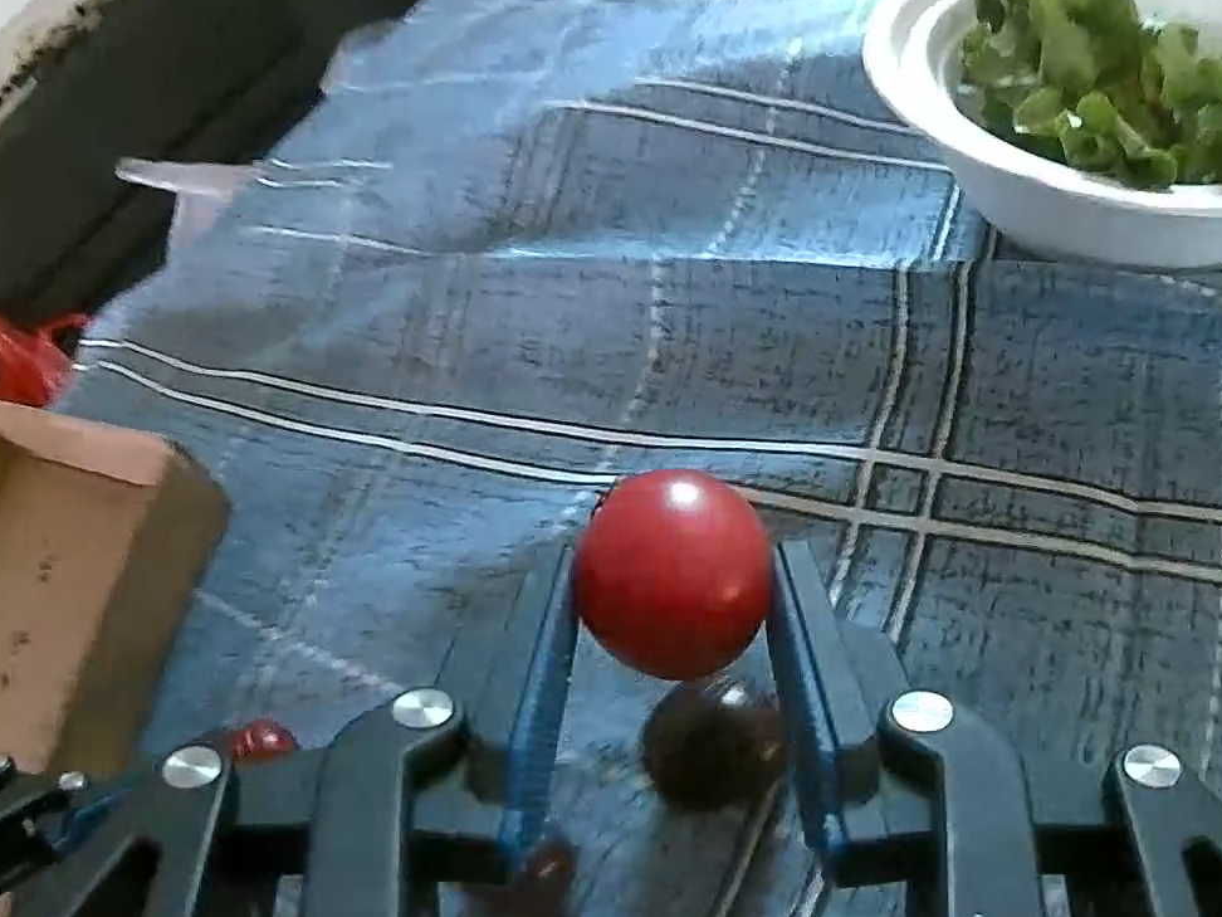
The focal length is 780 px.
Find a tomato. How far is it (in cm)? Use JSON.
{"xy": [671, 556], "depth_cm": 10.6}
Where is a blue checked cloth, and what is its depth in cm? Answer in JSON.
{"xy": [1202, 448], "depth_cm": 14.9}
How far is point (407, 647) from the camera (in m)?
0.18
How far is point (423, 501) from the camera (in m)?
0.21
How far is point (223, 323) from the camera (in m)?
0.31
